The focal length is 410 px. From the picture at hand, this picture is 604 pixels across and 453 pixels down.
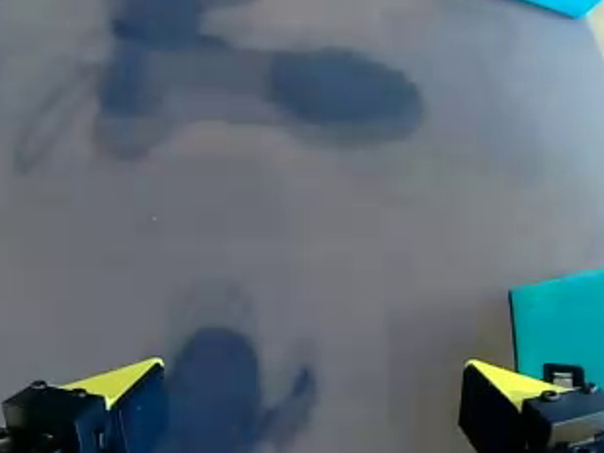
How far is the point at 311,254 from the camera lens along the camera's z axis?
357 millimetres

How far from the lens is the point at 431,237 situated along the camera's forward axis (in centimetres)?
38.1

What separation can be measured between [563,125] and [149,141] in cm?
49.6

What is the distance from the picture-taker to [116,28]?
0.36m

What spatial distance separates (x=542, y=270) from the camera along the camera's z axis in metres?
0.40

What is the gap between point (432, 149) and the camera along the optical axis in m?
0.40

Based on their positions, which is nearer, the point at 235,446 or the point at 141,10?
the point at 235,446

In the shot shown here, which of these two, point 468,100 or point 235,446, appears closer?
point 235,446

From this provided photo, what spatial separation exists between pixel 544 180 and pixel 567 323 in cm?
19.3

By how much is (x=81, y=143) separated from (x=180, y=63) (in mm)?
123

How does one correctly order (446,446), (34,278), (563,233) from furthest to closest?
(563,233)
(446,446)
(34,278)

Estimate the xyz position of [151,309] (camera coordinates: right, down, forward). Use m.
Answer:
(-0.126, 0.069, 0.323)

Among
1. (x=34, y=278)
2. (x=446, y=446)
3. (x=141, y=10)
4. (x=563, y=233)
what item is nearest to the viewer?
(x=34, y=278)

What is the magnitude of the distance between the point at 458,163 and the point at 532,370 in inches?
8.97

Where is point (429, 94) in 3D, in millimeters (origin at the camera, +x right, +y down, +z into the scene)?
(137, -143, 414)

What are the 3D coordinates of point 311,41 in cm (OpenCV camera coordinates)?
(0.9, -19.3, 39.9)

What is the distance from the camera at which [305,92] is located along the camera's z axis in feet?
1.27

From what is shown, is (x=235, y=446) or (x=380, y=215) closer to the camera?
(x=235, y=446)

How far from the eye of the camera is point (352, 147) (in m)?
0.38

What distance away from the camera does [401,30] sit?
0.43 m

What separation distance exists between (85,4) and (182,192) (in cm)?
25.6

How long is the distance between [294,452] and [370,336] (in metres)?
0.12

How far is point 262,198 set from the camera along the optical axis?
358mm
